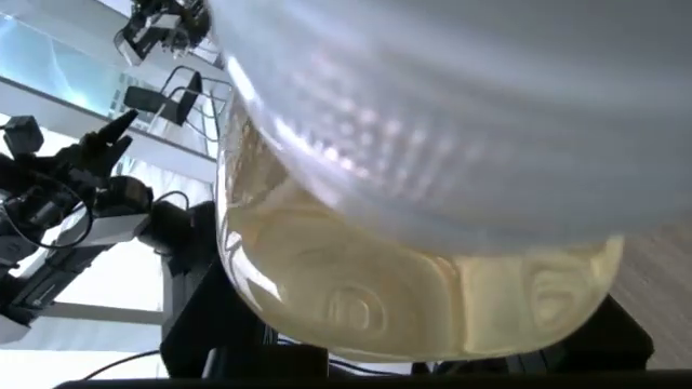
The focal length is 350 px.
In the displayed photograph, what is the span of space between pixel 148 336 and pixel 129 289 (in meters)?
0.317

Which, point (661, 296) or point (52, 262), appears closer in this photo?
point (661, 296)

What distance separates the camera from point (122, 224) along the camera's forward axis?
0.578 m

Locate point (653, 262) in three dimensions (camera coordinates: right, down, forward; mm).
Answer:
(253, 56, 289)

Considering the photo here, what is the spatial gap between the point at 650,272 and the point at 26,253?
31.32 inches

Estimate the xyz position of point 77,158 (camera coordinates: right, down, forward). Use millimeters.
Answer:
(-404, -53, 530)

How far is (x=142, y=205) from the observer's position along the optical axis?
0.596m

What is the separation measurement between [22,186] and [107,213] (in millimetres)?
111

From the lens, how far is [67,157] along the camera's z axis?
52.5 cm

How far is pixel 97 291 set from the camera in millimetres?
1925

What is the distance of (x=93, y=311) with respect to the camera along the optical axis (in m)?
1.808

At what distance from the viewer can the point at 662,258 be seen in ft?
0.940

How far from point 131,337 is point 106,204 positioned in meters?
1.658

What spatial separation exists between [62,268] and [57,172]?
185mm

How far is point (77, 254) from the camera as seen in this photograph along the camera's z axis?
1.925 ft

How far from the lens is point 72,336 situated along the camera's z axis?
170.3 cm

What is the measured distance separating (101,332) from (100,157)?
167.0cm

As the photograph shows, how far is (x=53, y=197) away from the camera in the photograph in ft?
1.723

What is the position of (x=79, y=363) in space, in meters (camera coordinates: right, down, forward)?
(-1.256, 0.804, 1.661)
